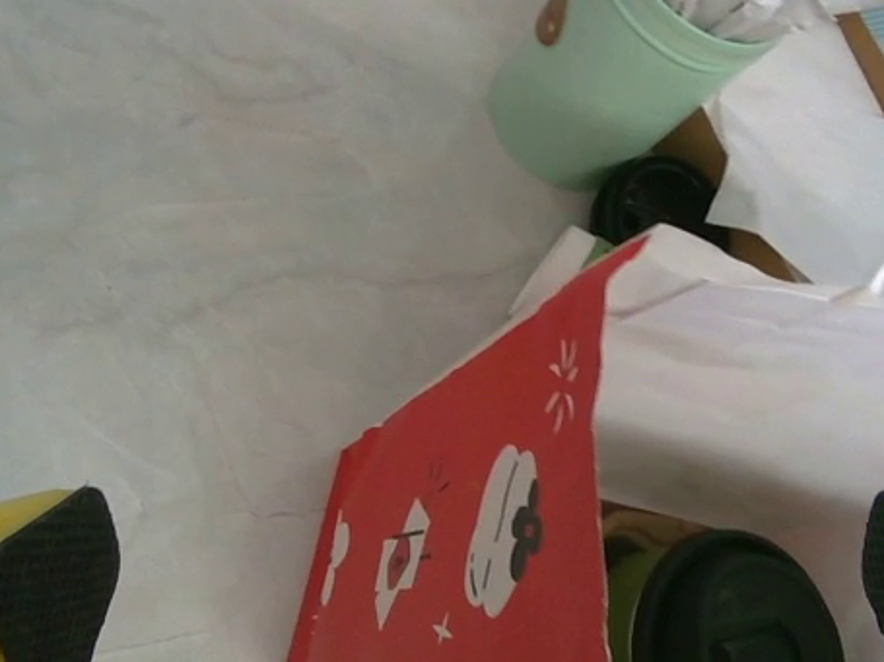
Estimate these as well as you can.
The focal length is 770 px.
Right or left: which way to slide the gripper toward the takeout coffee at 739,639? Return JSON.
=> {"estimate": "right"}
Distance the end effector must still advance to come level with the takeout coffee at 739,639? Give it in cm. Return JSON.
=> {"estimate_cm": 11.9}
